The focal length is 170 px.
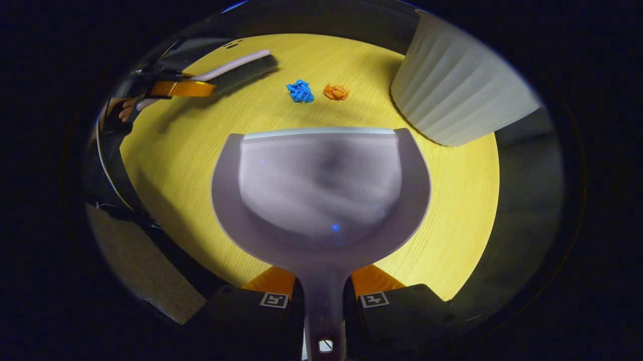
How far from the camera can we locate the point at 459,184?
0.662 feet

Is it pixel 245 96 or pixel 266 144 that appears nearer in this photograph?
pixel 266 144

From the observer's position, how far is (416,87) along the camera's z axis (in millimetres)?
156

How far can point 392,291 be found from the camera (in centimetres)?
6.6

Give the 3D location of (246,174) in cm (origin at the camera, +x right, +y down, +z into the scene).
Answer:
(-8.5, -1.2, 16.6)

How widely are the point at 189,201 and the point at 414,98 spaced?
38.1cm

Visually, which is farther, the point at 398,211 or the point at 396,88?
the point at 396,88

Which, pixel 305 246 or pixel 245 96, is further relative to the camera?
pixel 245 96

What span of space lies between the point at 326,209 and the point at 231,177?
0.108 meters

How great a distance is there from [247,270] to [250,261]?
18mm

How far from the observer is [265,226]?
5.92 inches

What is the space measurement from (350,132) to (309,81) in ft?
0.570

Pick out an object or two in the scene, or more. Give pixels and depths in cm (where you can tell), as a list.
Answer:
- bin (457, 95)
- blue scrap (300, 91): 20.9 cm
- lilac dustpan (321, 185): 16.6 cm
- broom (241, 70)

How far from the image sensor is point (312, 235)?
0.151 m

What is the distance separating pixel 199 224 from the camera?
7.00 inches

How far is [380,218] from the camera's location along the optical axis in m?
0.152

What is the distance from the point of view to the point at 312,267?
0.362 feet

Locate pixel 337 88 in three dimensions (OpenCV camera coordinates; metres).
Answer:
(0.023, -0.171, 0.210)
